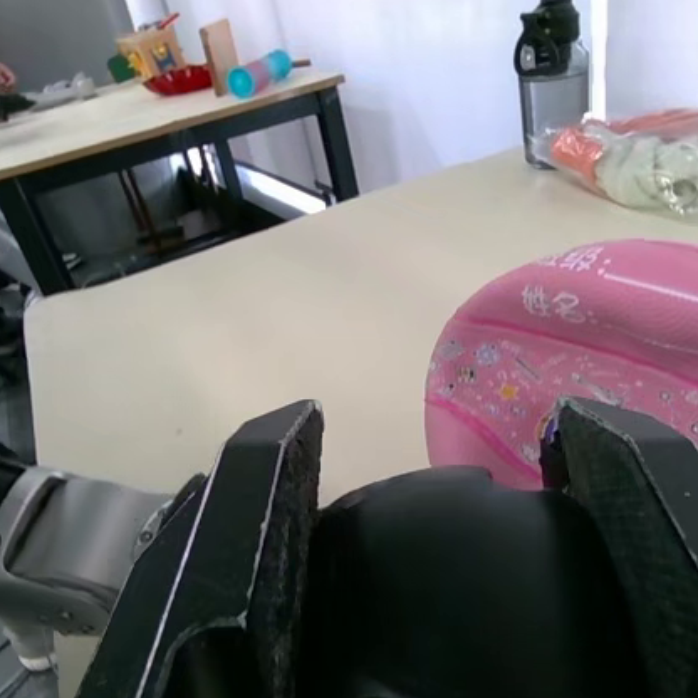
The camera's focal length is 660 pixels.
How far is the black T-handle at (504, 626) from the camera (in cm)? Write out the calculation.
True size ≈ 3.4 cm
Endpoints: (306, 626), (630, 626)
Apparent size = 630 - 306 = 324 px
Depth = focal length * true size / apparent size = 660 * 3.4 / 324 = 6.9 cm
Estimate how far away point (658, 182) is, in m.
0.61
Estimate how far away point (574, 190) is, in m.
0.72
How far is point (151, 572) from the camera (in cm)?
6.1
